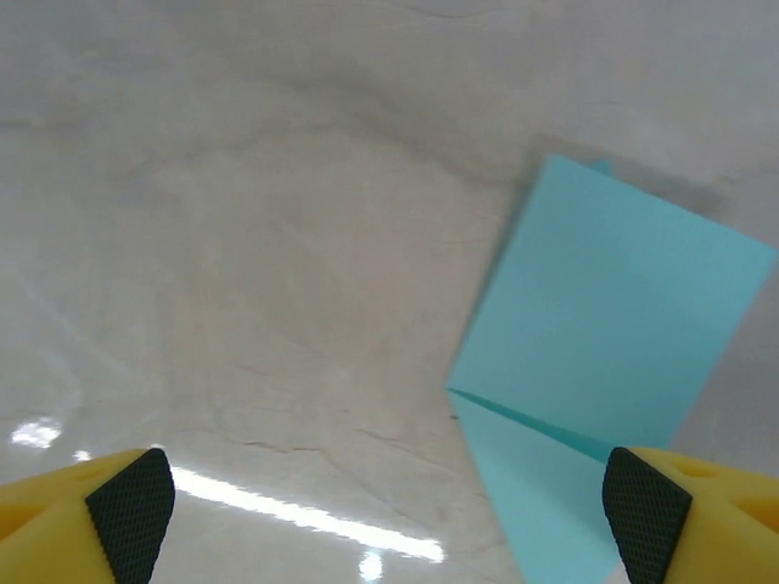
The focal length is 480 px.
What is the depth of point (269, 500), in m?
0.178
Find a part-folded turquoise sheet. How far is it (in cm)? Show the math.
Pixel: (621, 292)
Edges: (506, 533), (665, 202)
Span in pixels = sqrt((665 - 506)**2 + (533 - 202)**2) = 367 px
True span ~ 14.8 cm
Depth = focal length * true span / span in pixels = 480 * 14.8 / 367 = 19.4 cm
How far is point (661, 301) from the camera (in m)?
0.184
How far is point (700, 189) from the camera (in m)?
0.207
